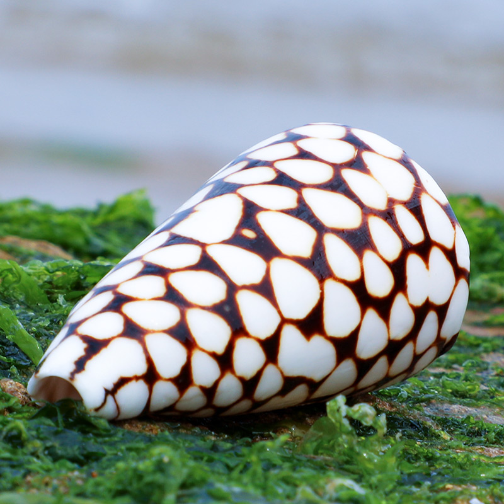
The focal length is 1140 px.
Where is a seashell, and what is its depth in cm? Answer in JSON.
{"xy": [273, 286], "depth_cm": 16.7}
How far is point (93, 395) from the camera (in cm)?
15.4
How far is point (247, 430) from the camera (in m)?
0.175
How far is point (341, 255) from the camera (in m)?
0.172
